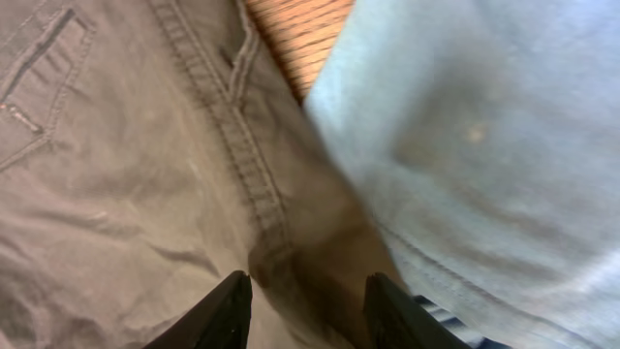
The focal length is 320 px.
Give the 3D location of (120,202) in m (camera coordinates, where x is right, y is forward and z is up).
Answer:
(-0.106, 0.177, -0.017)

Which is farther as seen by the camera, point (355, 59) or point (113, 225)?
point (113, 225)

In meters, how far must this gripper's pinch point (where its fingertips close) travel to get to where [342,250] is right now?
0.037

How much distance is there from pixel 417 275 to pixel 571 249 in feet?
0.180

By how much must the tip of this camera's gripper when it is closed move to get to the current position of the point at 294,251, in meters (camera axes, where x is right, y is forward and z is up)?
(-0.005, 0.035, 0.003)

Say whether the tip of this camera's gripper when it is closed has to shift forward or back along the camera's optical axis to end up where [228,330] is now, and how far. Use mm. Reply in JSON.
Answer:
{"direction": "back", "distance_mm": 21}

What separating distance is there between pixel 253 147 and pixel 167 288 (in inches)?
3.99

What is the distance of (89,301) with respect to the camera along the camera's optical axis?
0.647 ft

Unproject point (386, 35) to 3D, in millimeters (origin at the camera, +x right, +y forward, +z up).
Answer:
(33, 129, 57)

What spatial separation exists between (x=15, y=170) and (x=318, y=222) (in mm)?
204

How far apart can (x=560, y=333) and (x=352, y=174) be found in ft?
0.328

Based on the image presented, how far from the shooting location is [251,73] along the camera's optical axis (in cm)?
13.8

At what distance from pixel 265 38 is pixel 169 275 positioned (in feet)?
0.444

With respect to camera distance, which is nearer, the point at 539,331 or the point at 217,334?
the point at 217,334

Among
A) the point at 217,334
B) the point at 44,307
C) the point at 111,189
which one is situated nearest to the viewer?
the point at 217,334

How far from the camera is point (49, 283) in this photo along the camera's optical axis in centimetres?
20.7

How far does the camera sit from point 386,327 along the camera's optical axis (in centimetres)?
7.5

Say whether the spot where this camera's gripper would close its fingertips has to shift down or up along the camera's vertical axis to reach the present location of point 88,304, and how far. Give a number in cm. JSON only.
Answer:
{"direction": "down", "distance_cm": 4.9}

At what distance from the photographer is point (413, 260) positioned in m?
0.132

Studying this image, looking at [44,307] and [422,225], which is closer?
[422,225]

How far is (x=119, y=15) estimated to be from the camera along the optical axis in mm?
163

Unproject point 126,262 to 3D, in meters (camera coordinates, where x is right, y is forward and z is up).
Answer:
(-0.107, 0.184, -0.053)

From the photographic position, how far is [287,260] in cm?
12.9

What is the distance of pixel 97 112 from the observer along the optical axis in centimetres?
17.5

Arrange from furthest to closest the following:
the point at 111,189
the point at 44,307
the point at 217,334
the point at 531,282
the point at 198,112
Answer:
the point at 44,307 > the point at 111,189 > the point at 198,112 > the point at 531,282 > the point at 217,334

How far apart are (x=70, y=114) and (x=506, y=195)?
0.741 feet

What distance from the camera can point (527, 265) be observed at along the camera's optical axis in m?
0.116
